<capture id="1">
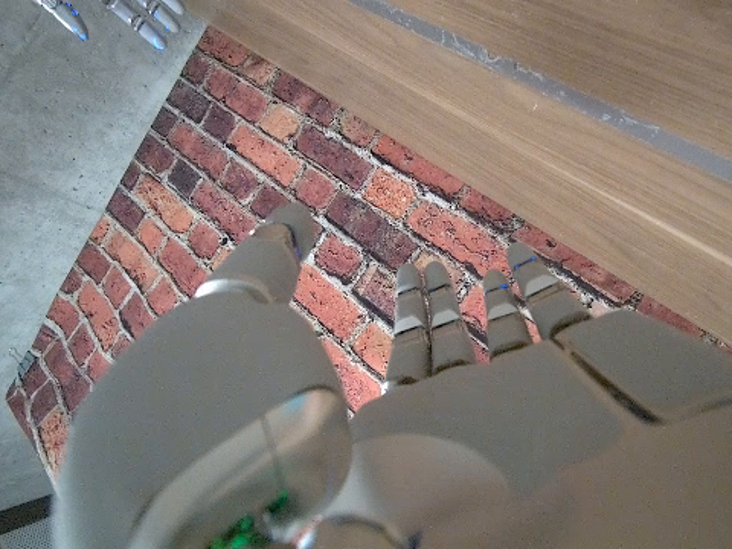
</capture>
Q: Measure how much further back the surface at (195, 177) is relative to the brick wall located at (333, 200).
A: 0.156 m farther.
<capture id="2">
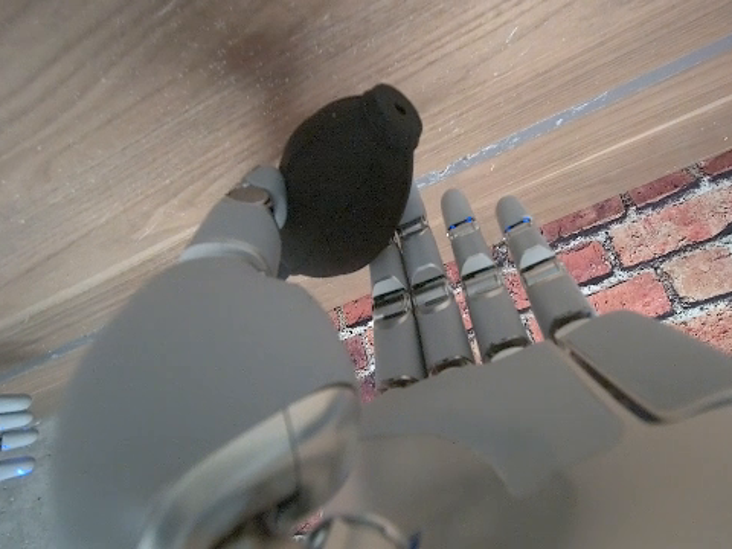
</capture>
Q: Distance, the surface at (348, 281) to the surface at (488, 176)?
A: Just about 0.241 m.
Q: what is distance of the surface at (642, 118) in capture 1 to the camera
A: The camera is 0.219 m from the surface at (642, 118) in capture 1.
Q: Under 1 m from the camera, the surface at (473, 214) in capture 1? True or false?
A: true
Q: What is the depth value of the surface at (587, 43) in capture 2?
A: Roughly 0.199 m.
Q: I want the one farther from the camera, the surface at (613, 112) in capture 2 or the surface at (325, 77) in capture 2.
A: The surface at (613, 112) in capture 2 is deeper.
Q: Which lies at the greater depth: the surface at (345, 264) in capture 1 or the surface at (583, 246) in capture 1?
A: The surface at (345, 264) in capture 1 is further away.
